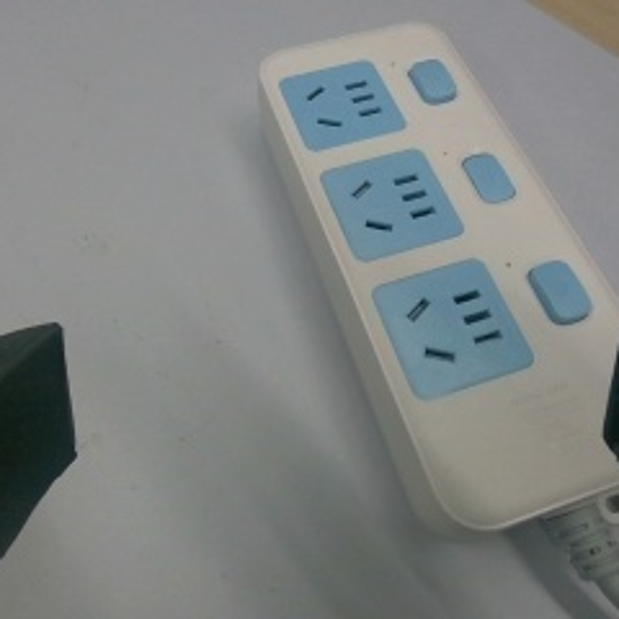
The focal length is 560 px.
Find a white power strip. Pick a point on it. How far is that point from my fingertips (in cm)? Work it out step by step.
Where the fingertips would meet: pixel (332, 341), depth ≈ 11.2 cm
White power strip: pixel (481, 313), depth ≈ 15.2 cm
Ahead = object depth − fingertip depth = 15.2 − 11.2 = 4.0 cm
Right of the fingertips ≈ 4.3 cm
Down from the fingertips ≈ -0.5 cm
Straight-line distance = √(ahead² + right² + down²) = √(4.0² + 4.3² + (-0.5)²) = 5.9 cm
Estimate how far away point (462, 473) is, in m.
0.133
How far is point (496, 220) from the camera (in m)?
0.165
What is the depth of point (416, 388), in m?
0.142
